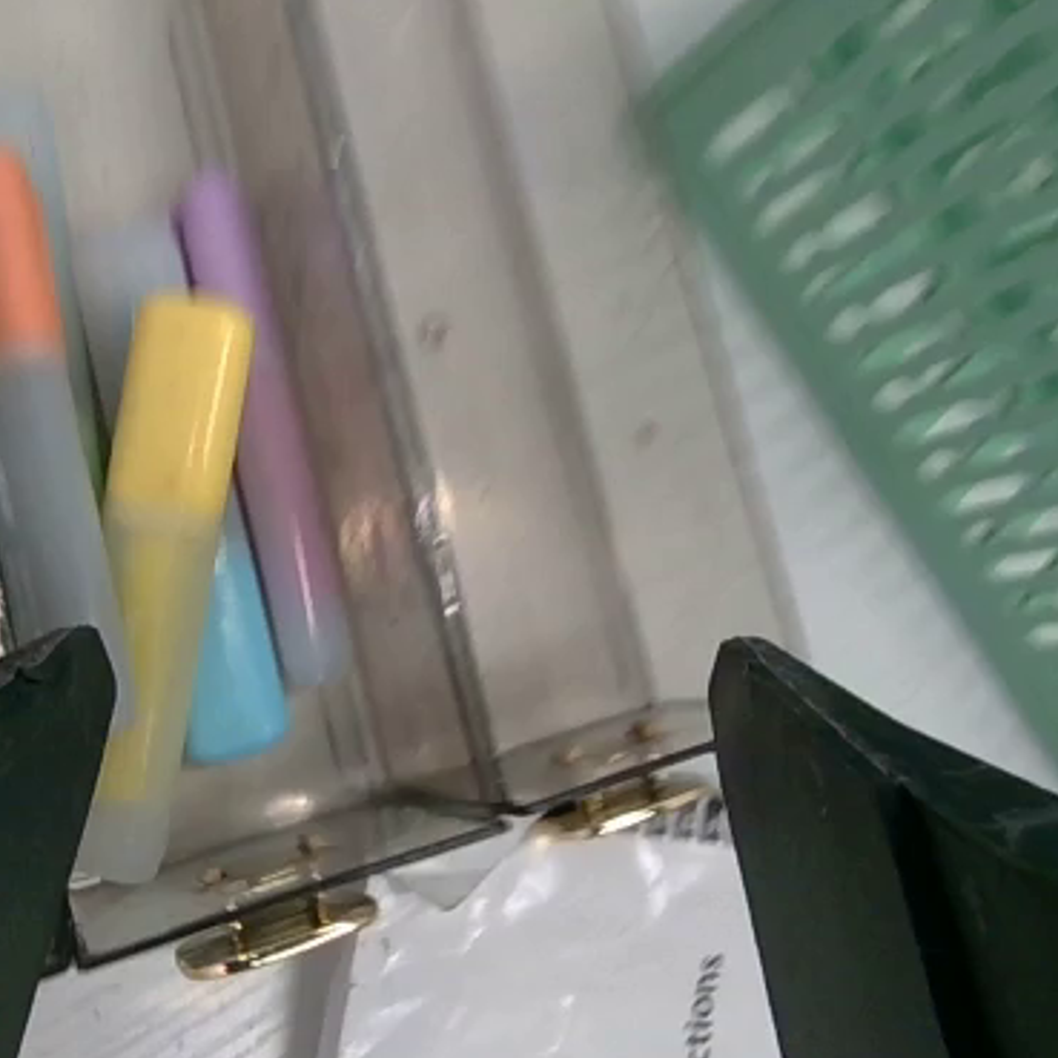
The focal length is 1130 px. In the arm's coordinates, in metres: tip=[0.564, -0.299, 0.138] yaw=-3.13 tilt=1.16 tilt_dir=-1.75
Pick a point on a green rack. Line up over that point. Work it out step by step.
Green rack: at (1042, 268)
Going straight down, the gripper lands at: (258, 708)
Error right in the image ≈ 0.166 m
Error up in the image ≈ 0.102 m
Image right, in the arm's axes = (cos(yaw), sin(yaw)) = (cos(-3.13), sin(-3.13)) = (-1.000, -0.012)
Image up, in the arm's axes = (-sin(yaw), cos(yaw)) = (0.012, -1.000)
Move = error right × image right + error up × image up = 0.166 × (-1.000, -0.012) + 0.102 × (0.012, -1.000) = (-0.165, -0.104) m
Target = tip + move = (0.564, -0.299) + (-0.165, -0.104) = (0.399, -0.403) m
Length of the move = √((-0.165)² + (-0.104)²) = 0.195 m
Lined up before the move (within 0.02 m)? 0.195 ≥ 0.02, so no
